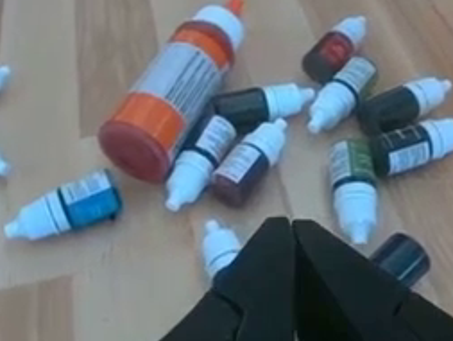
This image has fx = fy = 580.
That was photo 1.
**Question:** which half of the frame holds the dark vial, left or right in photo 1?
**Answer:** right

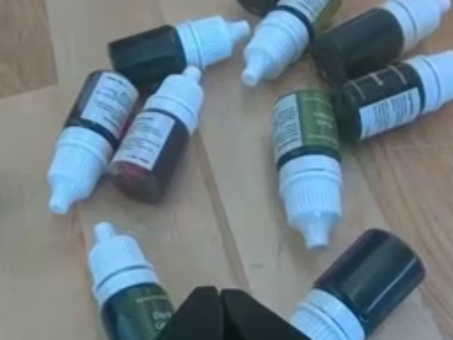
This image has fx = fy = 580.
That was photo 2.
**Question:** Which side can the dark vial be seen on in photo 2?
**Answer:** left

